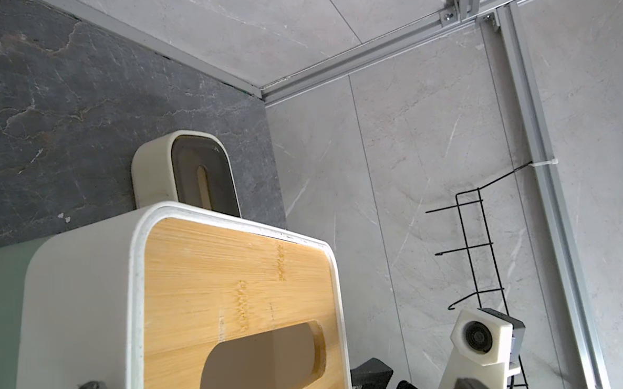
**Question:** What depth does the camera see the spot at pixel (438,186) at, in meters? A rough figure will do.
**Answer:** approx. 0.70 m

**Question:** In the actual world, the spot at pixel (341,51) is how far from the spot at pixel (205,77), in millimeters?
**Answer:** approx. 288 mm

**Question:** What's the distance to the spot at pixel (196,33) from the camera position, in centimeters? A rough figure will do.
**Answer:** approx. 54 cm

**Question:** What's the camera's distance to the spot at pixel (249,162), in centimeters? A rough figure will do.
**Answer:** approx. 67 cm

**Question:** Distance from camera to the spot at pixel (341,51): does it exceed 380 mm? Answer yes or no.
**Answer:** yes

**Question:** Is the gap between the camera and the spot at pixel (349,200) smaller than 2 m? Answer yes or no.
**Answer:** yes

